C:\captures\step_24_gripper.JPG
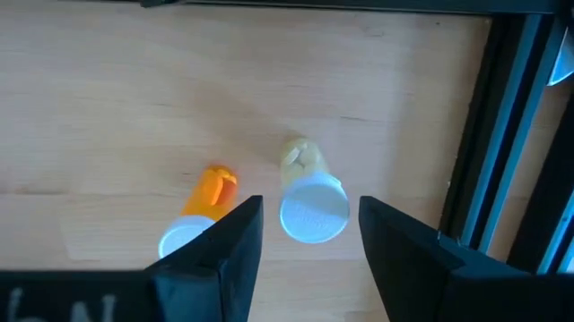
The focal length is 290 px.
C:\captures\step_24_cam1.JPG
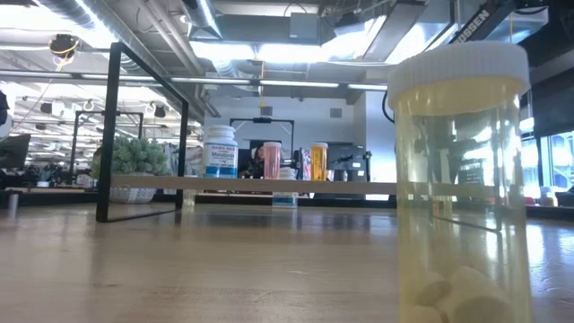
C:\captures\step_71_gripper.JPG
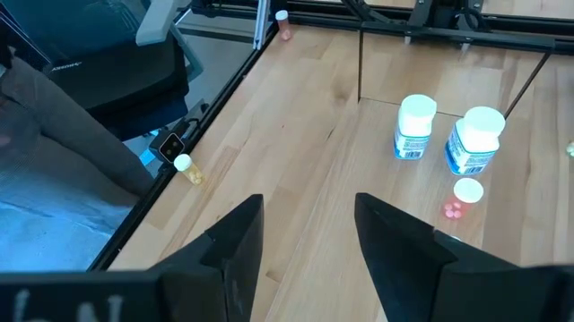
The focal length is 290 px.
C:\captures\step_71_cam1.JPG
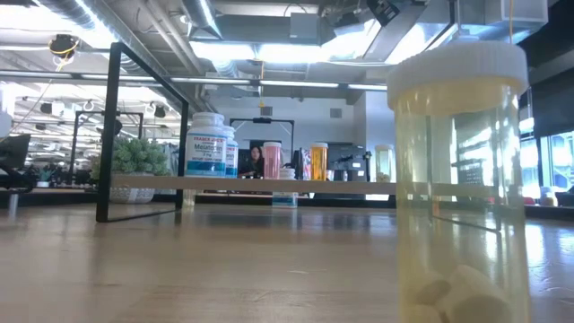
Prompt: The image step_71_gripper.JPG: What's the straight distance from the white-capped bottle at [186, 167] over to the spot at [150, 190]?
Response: 10.7 centimetres.

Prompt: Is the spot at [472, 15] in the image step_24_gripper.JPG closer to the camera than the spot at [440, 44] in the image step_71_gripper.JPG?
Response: Yes.

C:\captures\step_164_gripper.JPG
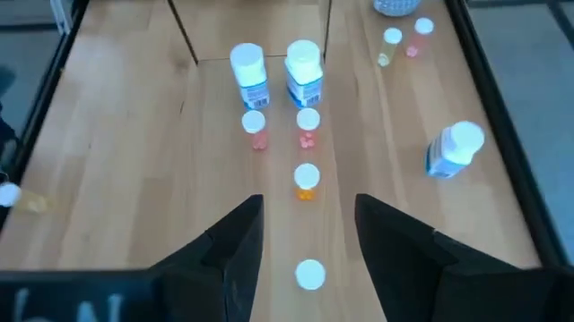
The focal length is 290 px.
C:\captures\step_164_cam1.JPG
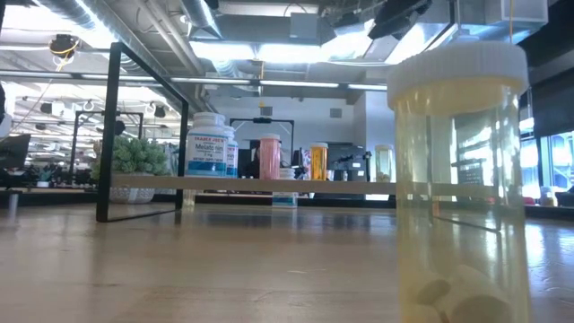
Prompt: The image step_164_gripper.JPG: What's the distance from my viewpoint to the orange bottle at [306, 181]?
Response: 30.4 centimetres.

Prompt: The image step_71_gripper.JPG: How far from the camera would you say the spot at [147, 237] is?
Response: 46.4 centimetres.

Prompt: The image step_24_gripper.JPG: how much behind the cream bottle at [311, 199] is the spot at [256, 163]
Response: 6.5 centimetres.

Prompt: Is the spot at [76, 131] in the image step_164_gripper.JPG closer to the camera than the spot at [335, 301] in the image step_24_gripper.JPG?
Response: No.

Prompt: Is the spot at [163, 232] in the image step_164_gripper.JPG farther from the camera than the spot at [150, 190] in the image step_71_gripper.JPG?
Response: No.

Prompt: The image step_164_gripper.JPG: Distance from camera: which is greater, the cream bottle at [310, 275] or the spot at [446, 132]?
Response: The spot at [446, 132].

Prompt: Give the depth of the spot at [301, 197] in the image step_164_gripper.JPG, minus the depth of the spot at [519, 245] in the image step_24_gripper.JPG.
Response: 16.9 centimetres.

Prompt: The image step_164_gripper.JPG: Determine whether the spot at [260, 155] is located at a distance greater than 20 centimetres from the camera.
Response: Yes.

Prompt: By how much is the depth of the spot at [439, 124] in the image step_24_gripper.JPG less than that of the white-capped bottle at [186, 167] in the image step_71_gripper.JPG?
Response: 29.9 centimetres.

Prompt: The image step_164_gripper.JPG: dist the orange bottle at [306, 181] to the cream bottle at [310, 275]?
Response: 9.1 centimetres.

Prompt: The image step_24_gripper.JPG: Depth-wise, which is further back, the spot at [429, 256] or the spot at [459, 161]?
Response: The spot at [459, 161].

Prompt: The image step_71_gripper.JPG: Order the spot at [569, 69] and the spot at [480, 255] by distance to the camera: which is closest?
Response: The spot at [480, 255].

